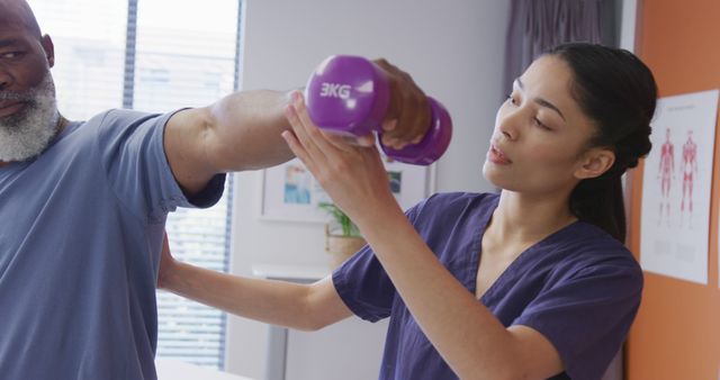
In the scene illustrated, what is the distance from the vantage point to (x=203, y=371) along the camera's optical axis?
5.56 feet

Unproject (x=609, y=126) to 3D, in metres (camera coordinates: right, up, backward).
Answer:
(0.43, 0.11, -1.26)

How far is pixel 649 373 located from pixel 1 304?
2862mm

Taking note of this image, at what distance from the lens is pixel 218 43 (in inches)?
153

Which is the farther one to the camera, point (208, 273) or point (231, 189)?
point (231, 189)

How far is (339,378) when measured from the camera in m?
3.46

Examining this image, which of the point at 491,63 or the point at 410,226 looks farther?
the point at 491,63

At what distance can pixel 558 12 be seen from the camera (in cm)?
364

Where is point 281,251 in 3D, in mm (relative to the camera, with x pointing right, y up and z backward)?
(-398, -312, -3715)

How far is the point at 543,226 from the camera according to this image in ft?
4.40

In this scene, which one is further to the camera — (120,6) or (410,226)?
(120,6)

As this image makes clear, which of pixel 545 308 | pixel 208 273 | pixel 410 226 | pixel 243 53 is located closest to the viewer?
pixel 410 226

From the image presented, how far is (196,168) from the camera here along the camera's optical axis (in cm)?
81

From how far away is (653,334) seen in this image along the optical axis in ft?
10.1

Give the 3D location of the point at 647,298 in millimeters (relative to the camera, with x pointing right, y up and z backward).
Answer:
(1235, -466, -3139)

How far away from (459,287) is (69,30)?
11.0 feet

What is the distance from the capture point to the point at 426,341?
127 cm

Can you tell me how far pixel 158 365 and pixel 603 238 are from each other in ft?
3.43

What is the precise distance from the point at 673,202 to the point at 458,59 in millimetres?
1388

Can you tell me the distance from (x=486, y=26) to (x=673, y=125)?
123 centimetres

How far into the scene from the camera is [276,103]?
2.60 feet

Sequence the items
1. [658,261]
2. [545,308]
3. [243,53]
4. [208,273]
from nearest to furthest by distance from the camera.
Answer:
[545,308]
[208,273]
[658,261]
[243,53]

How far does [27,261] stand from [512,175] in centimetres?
77
